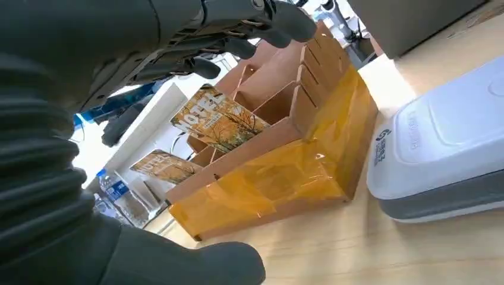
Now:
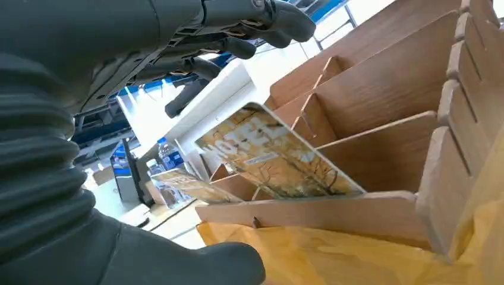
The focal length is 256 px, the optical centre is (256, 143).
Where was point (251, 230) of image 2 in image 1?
[213, 185]
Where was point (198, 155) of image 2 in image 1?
[142, 182]
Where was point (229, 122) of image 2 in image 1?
[193, 99]
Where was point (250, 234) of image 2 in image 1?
[212, 190]
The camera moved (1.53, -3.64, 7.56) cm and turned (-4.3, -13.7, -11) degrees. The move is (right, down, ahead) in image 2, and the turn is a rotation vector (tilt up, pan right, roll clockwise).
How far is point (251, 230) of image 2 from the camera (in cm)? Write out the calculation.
Same point in image 1: (213, 185)
Lens distortion: small
Without the rotation = (213, 185) rotated by (4.3, 13.7, 11) degrees = (269, 162)
Parallax in y = 162 − 230 = -68 px
Pixels from centre = 162 − 143 = 19 px
Depth = (focal length × move down − pixels from centre × move ahead) / parallax = (256 × (-3.64) − 19 × 7.56) / (-68) = (-931.84 − 143.64) / (-68) = -1075.48 / (-68) = 15.8 cm
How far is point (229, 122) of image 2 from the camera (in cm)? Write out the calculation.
Same point in image 1: (193, 99)
Lens distortion: small
Without the rotation = (193, 99) rotated by (4.3, 13.7, 11) degrees = (266, 75)
Parallax in y = 75 − 122 = -47 px
Pixels from centre = 75 − 143 = -68 px
Depth = (focal length × move down − pixels from centre × move ahead) / parallax = (256 × (-3.64) − (-68) × 7.56) / (-47) = (-931.84 − (-514.08)) / (-47) = -417.76 / (-47) = 8.9 cm
